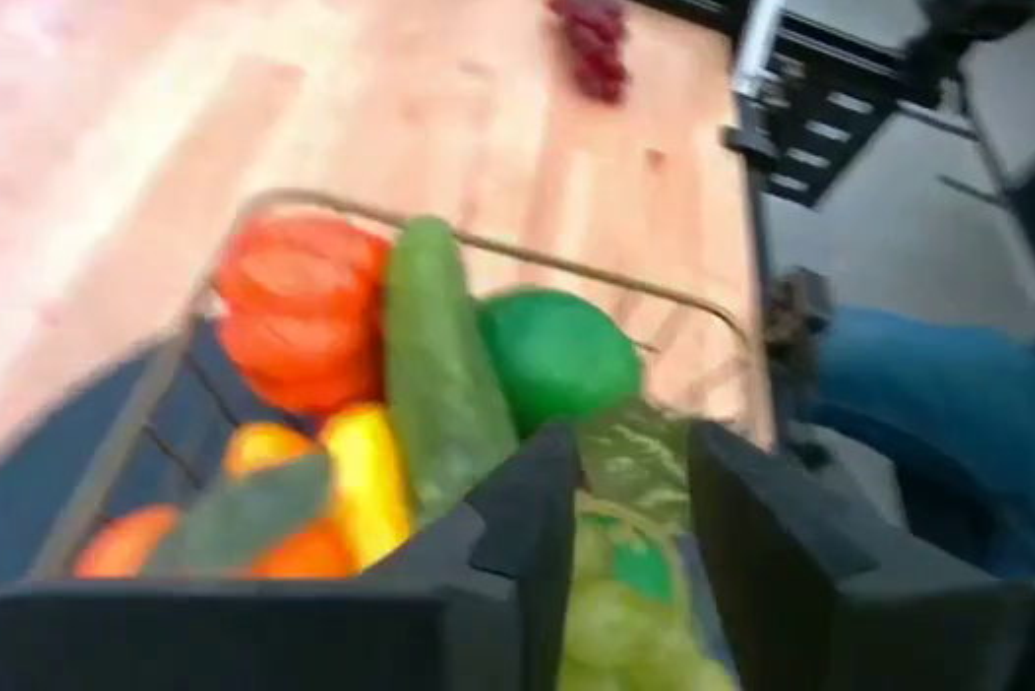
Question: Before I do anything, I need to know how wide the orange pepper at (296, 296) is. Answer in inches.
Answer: 2.1 inches

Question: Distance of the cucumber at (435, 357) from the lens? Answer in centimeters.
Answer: 21.4 centimeters

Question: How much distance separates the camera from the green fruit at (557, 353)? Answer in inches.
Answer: 9.8 inches

